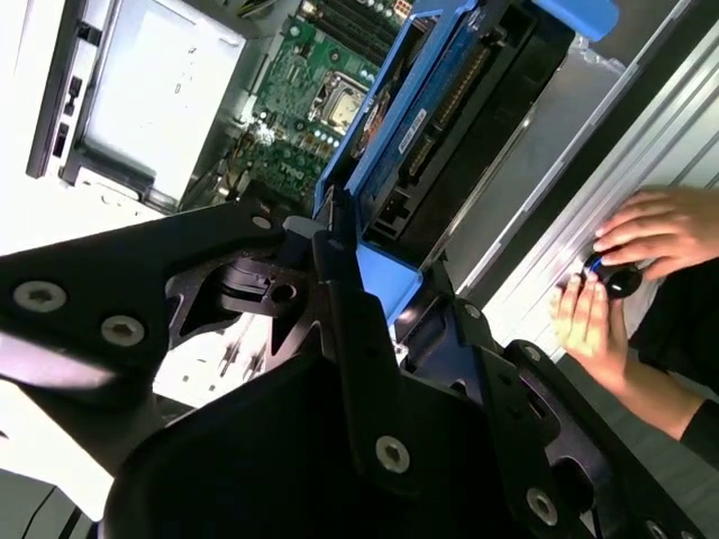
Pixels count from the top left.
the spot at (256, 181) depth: 0.441 metres
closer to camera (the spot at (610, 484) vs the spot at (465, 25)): the spot at (610, 484)
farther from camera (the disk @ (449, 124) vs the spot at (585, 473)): the disk @ (449, 124)
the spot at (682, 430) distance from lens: 0.596 metres
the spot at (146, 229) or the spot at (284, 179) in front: the spot at (146, 229)
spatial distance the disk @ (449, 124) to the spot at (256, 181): 0.345 metres
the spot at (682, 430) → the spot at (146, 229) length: 0.738 metres
